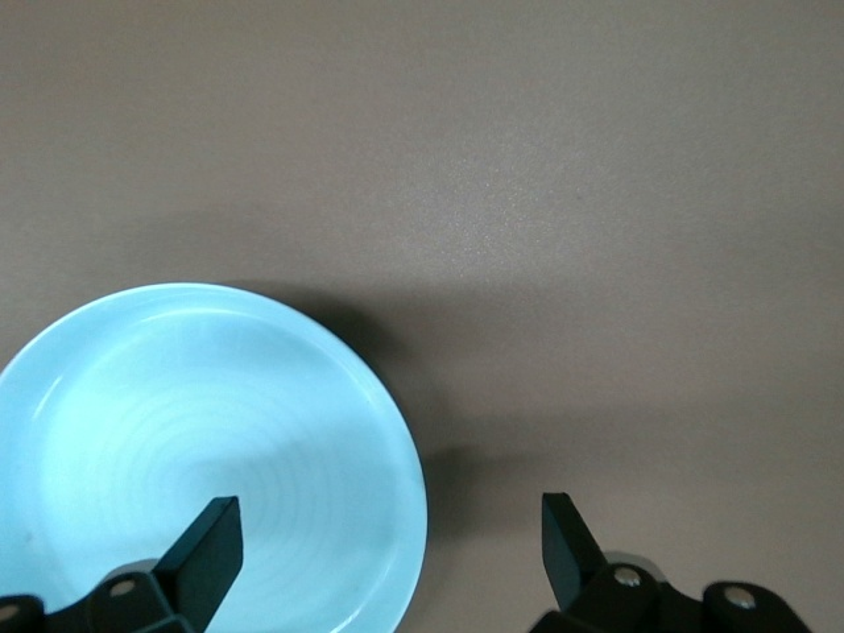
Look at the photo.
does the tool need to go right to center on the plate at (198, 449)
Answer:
No.
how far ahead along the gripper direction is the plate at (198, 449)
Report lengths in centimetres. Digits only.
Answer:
5.7
